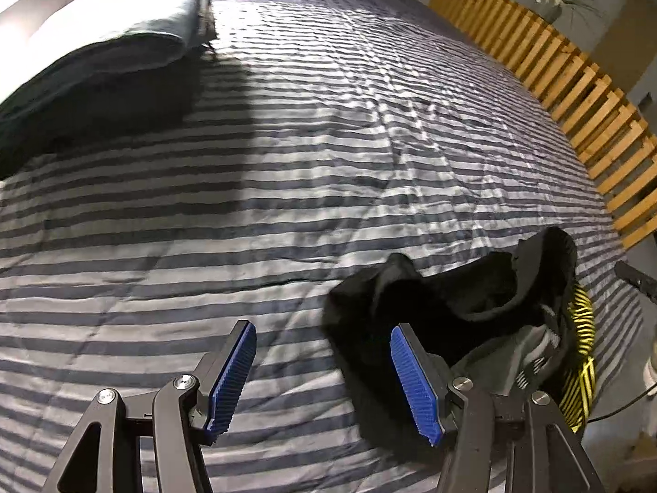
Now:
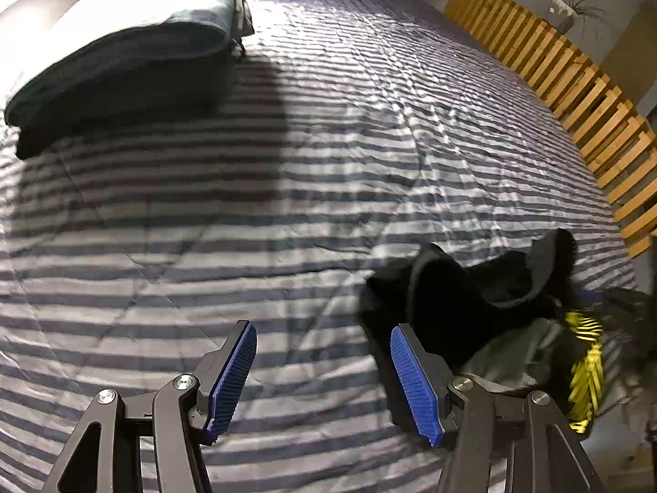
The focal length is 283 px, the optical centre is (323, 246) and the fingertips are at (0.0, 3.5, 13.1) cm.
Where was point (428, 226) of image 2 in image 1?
[401, 230]
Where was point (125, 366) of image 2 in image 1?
[100, 382]
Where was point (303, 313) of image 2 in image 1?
[265, 328]
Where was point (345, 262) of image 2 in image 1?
[309, 273]
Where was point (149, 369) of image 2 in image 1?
[121, 385]
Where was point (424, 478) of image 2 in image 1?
[400, 492]
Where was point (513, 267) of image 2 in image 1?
[494, 270]
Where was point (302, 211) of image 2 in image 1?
[265, 221]
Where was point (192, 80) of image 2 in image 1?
[156, 90]
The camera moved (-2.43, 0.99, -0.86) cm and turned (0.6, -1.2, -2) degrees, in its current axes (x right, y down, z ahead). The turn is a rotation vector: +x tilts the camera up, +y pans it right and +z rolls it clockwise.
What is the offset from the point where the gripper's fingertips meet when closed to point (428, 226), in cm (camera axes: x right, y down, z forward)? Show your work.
In image 1: (401, 230)
Lens distortion: too large to triangulate
Depth ≈ 26.5 cm
Right of the camera ≈ 10.4 cm
Down from the camera ≈ -2.0 cm
Offset = (right, down, depth) - fingertips = (10.4, -2.0, 26.5) - (0.0, 3.5, 13.1) = (10.4, -5.5, 13.4) cm
Between the fingers? no
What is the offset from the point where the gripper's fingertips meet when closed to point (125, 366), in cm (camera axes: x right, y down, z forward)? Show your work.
In image 1: (100, 382)
Lens distortion: too large to triangulate
Depth ≈ 15.1 cm
Right of the camera ≈ -14.0 cm
Down from the camera ≈ 8.5 cm
Offset = (right, down, depth) - fingertips = (-14.0, 8.5, 15.1) - (0.0, 3.5, 13.1) = (-14.0, 5.0, 2.0) cm
Between the fingers? no
